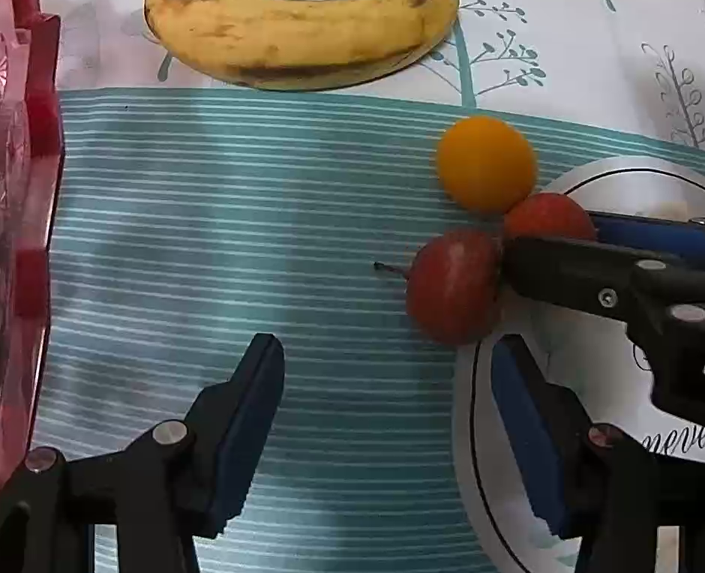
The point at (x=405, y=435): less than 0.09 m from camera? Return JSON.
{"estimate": false}
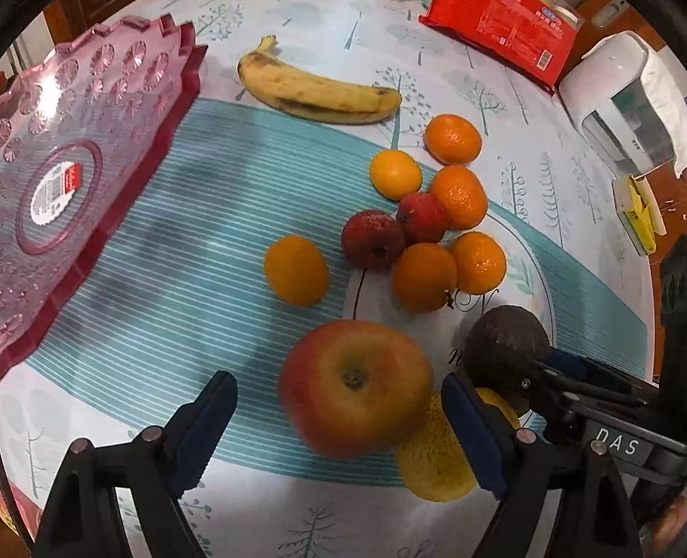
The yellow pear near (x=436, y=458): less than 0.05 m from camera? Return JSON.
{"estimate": false}
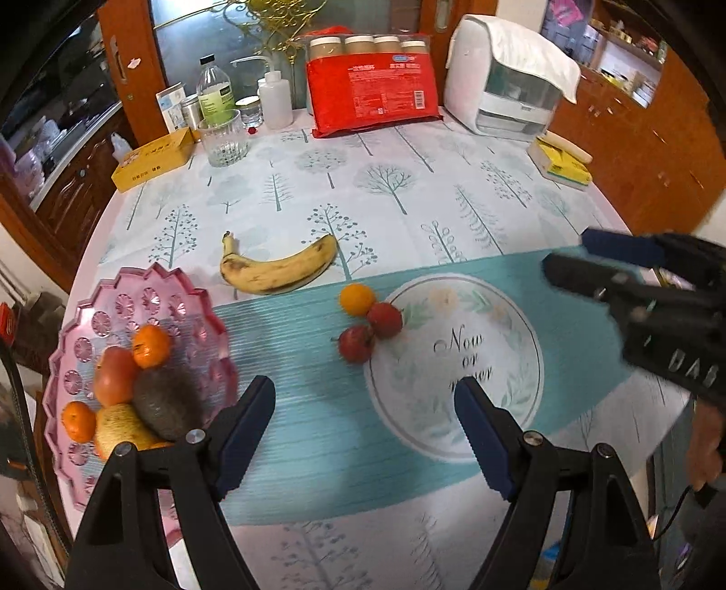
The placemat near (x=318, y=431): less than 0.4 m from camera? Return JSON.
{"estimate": true}
